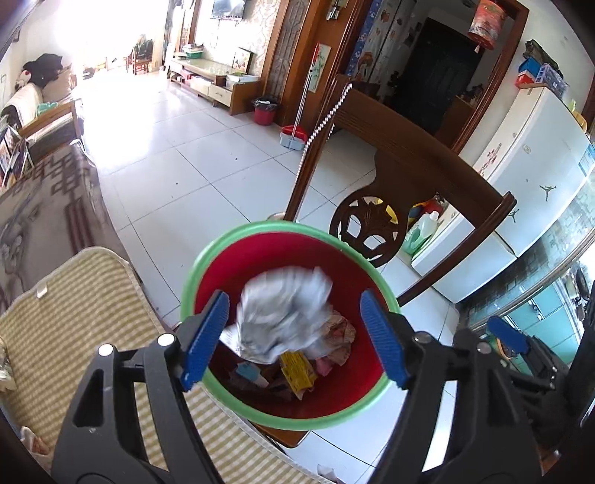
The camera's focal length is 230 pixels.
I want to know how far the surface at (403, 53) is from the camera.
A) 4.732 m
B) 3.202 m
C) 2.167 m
C) 2.167 m
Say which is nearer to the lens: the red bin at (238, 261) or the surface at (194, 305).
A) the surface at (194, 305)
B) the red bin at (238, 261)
A) the surface at (194, 305)
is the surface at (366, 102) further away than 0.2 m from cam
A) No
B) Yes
B) Yes
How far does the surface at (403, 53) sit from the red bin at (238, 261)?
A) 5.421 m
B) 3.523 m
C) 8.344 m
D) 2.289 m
B) 3.523 m
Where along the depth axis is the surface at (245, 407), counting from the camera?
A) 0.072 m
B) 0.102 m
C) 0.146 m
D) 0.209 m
C) 0.146 m
